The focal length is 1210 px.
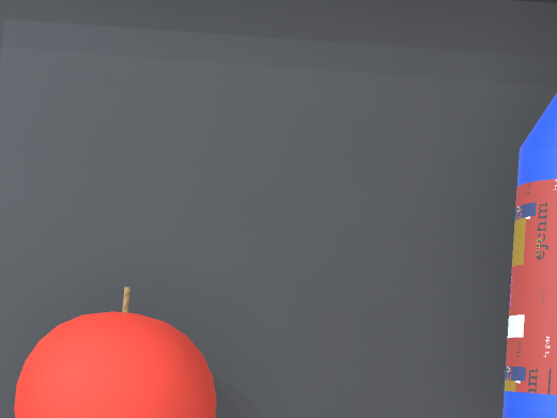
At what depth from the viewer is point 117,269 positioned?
512 mm

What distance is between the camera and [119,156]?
0.519 m

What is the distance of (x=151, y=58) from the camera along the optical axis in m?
0.524

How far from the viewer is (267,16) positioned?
526 millimetres

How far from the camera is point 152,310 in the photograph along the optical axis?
0.509m

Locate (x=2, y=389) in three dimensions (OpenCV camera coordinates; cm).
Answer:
(-11.6, 7.6, 50.5)

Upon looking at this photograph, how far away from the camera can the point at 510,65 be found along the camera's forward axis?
521 mm

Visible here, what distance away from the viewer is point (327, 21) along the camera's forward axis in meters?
0.525

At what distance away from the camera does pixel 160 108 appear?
1.710 ft

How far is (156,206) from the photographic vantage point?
0.515 m

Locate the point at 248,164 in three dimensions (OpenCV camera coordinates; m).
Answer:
(-0.013, -0.019, 0.517)

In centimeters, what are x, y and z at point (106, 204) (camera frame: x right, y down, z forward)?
(-7.4, -0.2, 51.6)
